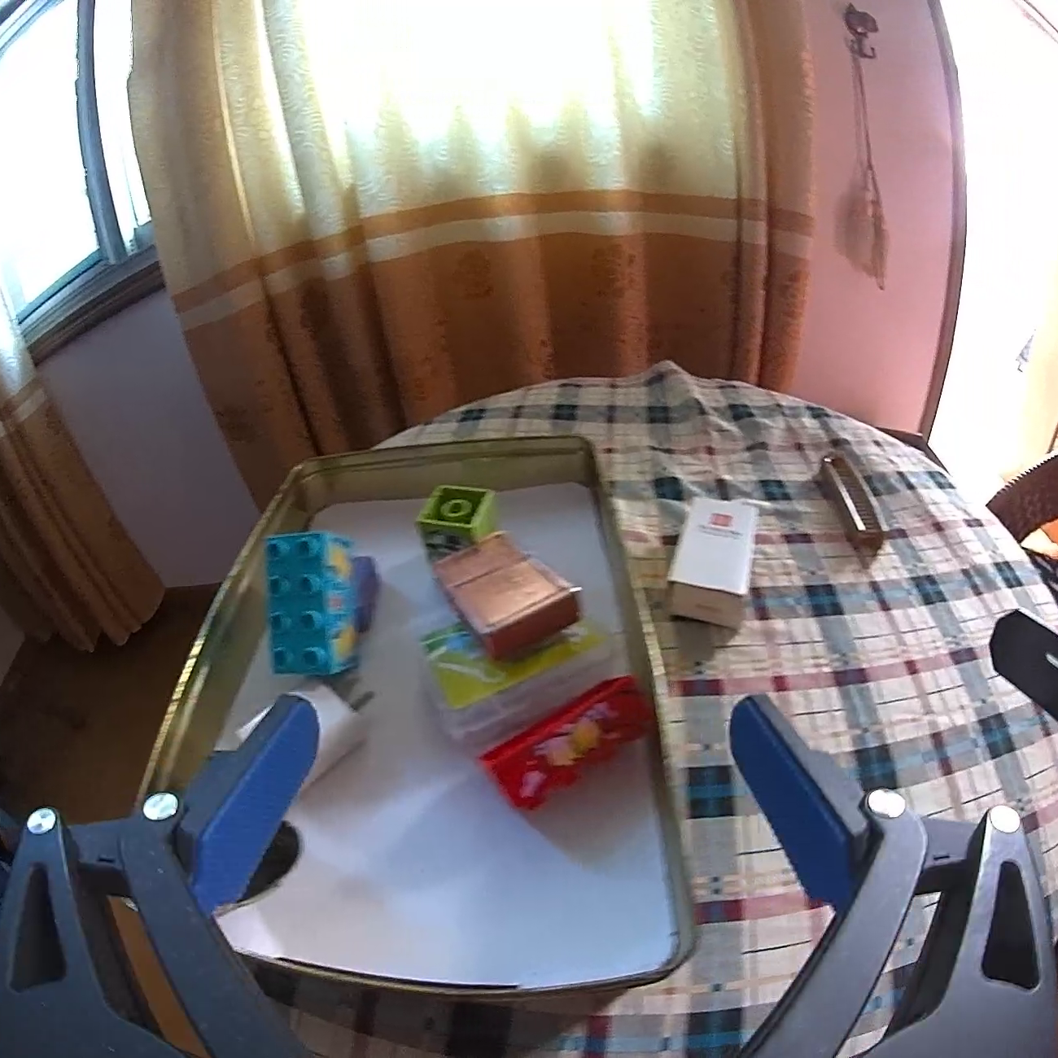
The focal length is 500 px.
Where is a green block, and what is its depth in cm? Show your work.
Location: (456, 516)
Edge pixels: (418, 531), (495, 499)
Apparent size = sqrt((495 - 418)^2 + (531 - 499)^2) = 83 px
Actual size ≈ 4.2 cm
Depth = focal length * actual size / apparent size = 500 * 4.2 / 83 = 25.3 cm
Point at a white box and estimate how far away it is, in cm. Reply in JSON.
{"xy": [714, 548], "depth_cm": 24.9}
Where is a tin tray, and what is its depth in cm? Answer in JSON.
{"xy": [443, 934], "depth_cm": 13.8}
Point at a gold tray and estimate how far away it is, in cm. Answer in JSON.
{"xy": [407, 472], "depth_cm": 31.7}
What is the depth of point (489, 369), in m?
0.693
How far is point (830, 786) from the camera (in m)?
0.068
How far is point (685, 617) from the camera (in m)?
0.250
